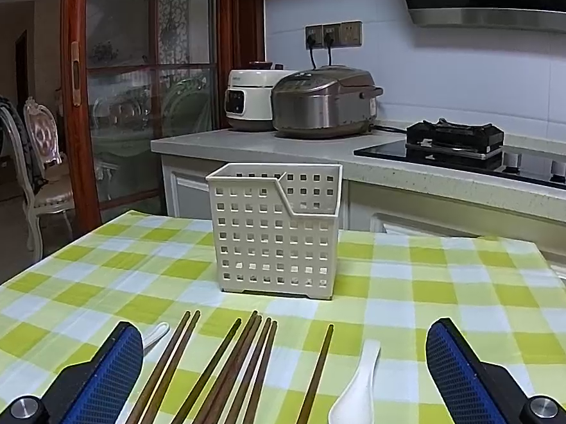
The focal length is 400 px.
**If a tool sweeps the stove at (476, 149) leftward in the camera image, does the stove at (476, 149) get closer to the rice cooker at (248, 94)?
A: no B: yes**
B

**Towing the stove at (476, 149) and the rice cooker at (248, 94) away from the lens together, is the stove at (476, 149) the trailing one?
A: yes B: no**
A

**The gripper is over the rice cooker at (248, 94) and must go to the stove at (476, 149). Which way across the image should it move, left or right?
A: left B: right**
B

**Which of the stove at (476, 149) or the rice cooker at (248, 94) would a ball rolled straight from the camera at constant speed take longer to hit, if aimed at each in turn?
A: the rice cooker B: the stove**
A

